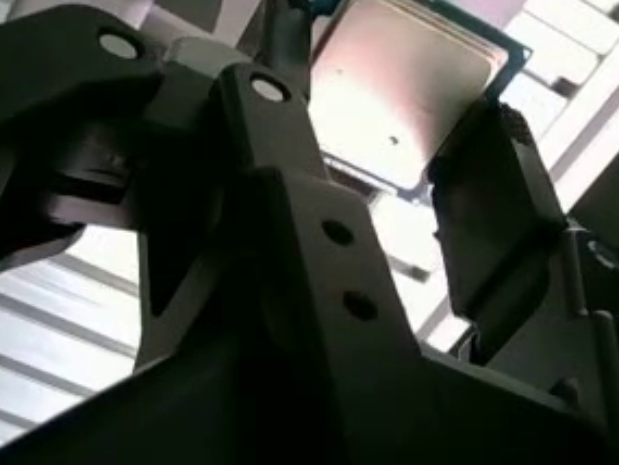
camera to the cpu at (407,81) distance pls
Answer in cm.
The camera is separated from the cpu at (407,81) by 14.6 cm.
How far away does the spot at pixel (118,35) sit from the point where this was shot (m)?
Seen from the camera, the spot at pixel (118,35) lies at a depth of 0.109 m.
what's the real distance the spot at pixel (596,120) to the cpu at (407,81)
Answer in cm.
As the crow flies, the spot at pixel (596,120) to the cpu at (407,81) is 26.7 cm.
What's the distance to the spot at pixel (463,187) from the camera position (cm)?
The spot at pixel (463,187) sits 14.8 cm from the camera.
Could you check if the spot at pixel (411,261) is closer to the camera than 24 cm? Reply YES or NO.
NO
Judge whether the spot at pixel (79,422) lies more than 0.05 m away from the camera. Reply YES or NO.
YES
